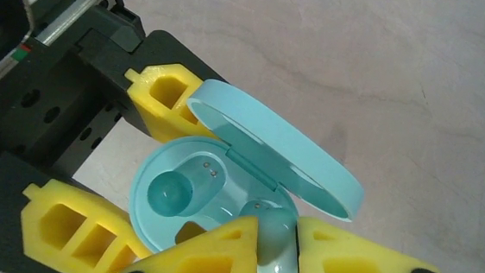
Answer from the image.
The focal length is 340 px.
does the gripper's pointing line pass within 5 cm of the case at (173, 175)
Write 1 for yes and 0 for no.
1
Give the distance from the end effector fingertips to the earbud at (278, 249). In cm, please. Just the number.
0.7
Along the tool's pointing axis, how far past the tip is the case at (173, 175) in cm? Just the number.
2.0
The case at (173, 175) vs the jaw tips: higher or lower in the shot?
higher
